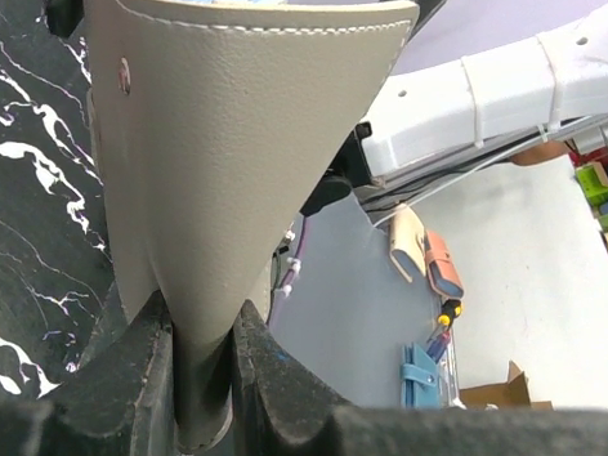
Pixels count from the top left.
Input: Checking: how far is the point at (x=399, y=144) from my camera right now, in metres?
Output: About 0.443 m from the camera.
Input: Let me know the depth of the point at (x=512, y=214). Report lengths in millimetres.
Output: It's about 2922 mm away.
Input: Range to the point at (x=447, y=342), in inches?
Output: Looks like 35.3 in.
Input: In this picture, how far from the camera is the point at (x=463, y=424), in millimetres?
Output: Approximately 35 mm.
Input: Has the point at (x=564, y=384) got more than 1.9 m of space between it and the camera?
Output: Yes
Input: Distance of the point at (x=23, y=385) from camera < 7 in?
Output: No
